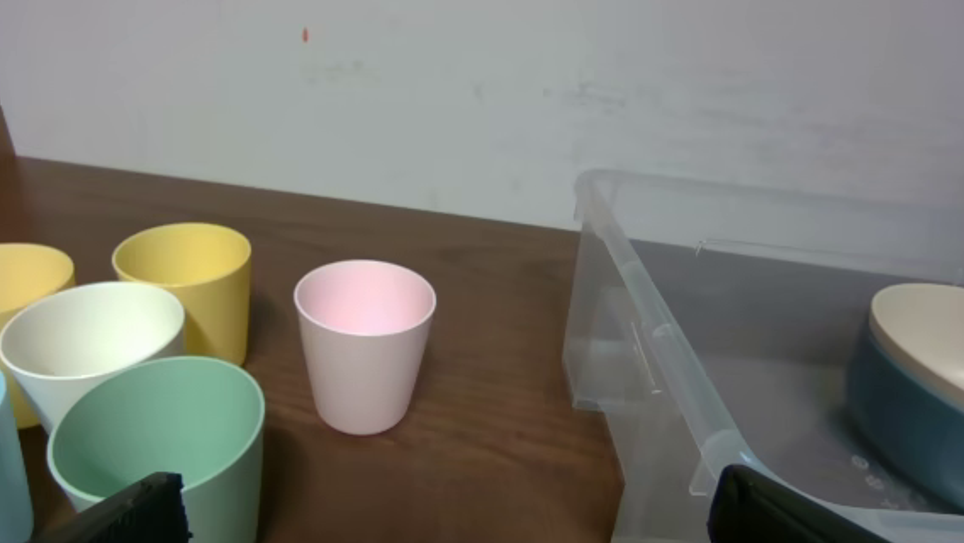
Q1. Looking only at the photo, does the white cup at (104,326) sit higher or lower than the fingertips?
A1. Higher

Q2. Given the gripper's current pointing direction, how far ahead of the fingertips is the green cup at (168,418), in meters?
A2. 0.133 meters

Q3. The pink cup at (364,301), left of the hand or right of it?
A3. Left

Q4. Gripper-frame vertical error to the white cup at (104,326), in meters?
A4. Down: 0.067 meters

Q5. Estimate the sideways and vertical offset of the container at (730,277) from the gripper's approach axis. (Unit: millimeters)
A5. Right: 207 millimeters, then down: 82 millimeters

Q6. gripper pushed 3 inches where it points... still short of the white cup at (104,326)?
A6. Yes

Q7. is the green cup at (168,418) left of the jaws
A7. Yes

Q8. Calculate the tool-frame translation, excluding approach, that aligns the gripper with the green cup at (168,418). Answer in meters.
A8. Left: 0.124 meters, then down: 0.087 meters

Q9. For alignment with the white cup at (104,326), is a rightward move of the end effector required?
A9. No

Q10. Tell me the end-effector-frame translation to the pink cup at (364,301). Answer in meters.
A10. Left: 0.046 meters, then down: 0.077 meters, then forward: 0.237 meters

